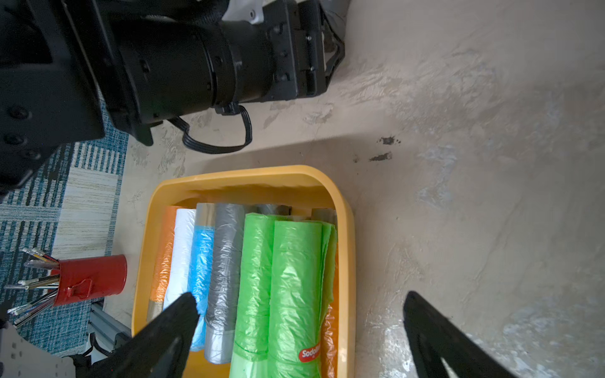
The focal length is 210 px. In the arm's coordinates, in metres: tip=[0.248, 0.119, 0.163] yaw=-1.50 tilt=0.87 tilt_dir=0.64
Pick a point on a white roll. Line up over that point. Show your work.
White roll: at (186, 214)
Where the gripper would land: (378, 272)
Gap right in the picture ≈ -0.224 m
Gap up in the picture ≈ 0.059 m
Picture right, in the arm's axes = (cos(yaw), sin(yaw)) = (cos(-1.50), sin(-1.50)) = (0.071, -0.997)
Picture up, in the arm's axes = (-sin(yaw), cos(yaw)) = (0.997, 0.071)
Move = gap right × picture right + gap up × picture up = -0.224 × (0.071, -0.997) + 0.059 × (0.997, 0.071) = (0.043, 0.228) m
New position = tip + move = (0.248, 0.119) + (0.043, 0.228) = (0.291, 0.347) m
Length of the move = √(0.043² + 0.228²) = 0.232 m
Already lined up (within 0.02 m)? 0.232 ≥ 0.02, so no
